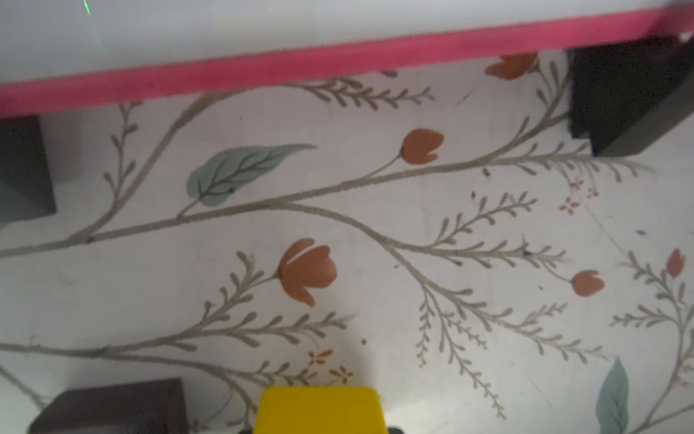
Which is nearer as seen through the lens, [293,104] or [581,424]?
[293,104]

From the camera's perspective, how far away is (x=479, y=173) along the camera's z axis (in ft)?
0.347

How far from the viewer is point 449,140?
0.340 feet

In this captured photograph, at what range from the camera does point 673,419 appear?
12.4 cm

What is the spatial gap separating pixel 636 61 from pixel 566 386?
86 millimetres

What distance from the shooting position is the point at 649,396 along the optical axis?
121mm

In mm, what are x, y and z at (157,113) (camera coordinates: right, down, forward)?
(-47, -24, 92)

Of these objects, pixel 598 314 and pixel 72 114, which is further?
pixel 598 314

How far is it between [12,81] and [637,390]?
18.2cm

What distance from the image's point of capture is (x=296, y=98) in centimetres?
9.7

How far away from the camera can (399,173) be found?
10.3 cm

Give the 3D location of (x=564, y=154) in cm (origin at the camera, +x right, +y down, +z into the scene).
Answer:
(6.0, -1.6, 10.9)

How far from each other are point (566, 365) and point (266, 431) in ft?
0.301

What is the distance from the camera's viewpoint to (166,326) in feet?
0.319

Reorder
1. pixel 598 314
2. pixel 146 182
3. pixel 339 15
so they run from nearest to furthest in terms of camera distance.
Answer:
1. pixel 339 15
2. pixel 146 182
3. pixel 598 314

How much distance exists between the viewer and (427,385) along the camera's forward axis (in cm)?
10.9

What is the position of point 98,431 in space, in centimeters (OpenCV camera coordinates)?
(-5.7, 4.6, 8.1)

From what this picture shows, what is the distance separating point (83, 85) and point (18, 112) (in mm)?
13

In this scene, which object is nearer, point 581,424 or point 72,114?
point 72,114

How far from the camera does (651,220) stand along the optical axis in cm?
11.4

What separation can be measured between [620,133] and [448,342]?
0.065 metres

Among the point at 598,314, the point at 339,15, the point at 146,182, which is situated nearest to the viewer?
the point at 339,15
